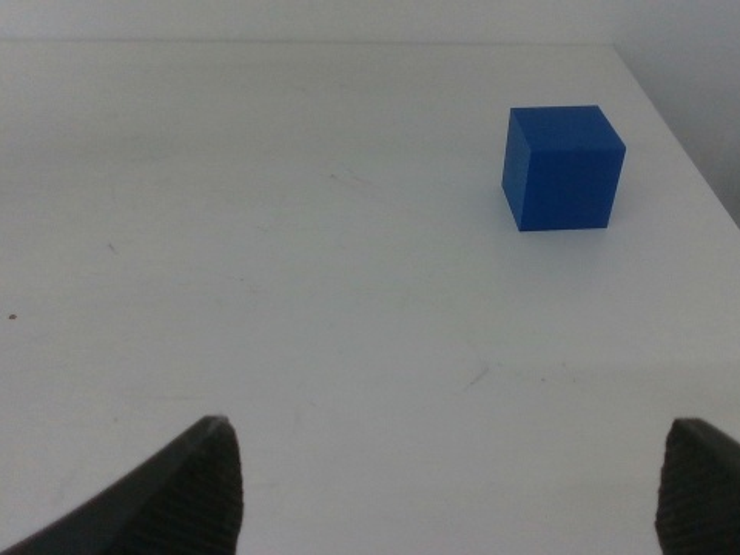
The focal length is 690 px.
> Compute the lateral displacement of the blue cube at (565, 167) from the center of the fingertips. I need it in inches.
right: 2.7
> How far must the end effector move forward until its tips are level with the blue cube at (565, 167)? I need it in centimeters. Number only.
25.8
